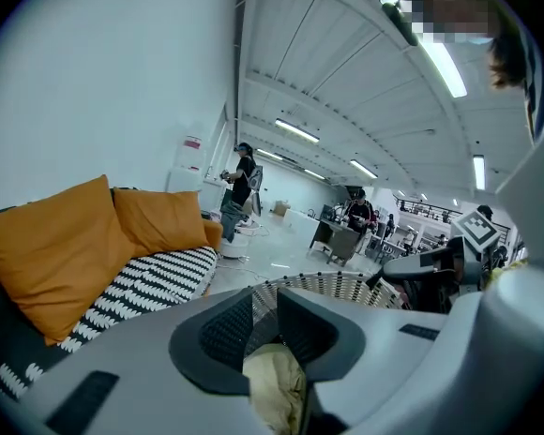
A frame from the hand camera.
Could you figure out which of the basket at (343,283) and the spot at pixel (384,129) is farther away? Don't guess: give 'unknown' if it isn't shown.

spot at pixel (384,129)

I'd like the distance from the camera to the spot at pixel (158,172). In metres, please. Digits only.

0.93

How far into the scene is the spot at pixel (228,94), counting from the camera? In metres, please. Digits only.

2.17

